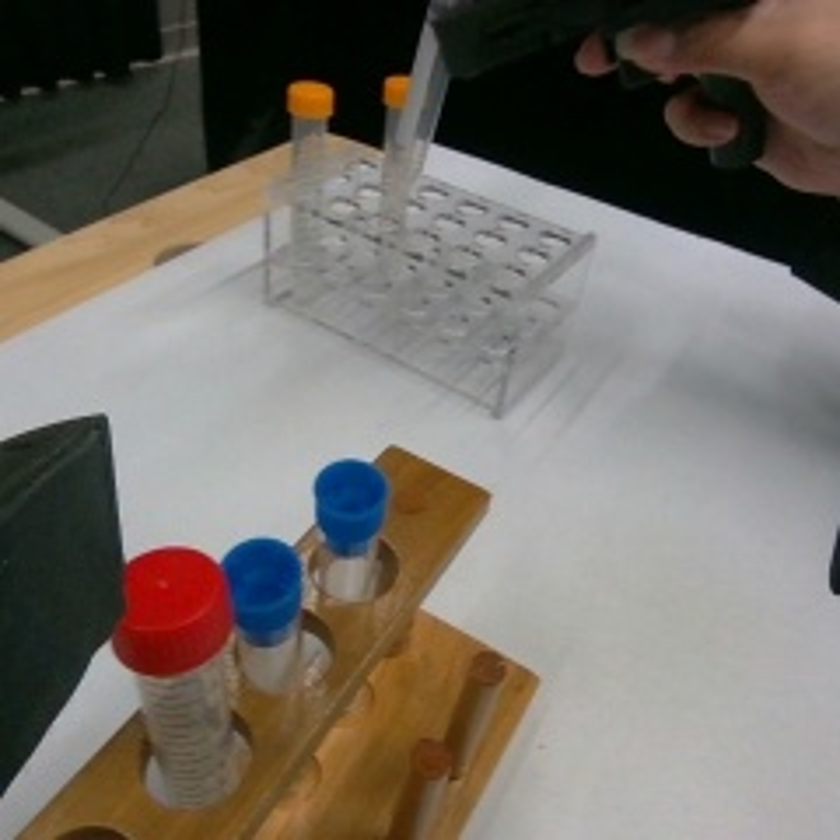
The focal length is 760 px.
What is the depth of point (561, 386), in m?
0.41
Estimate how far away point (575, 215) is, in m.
0.57
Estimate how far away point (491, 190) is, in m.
0.58
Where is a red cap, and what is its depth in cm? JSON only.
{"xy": [173, 635], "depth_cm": 12.4}
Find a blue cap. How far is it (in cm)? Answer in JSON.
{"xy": [264, 568], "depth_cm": 14.7}
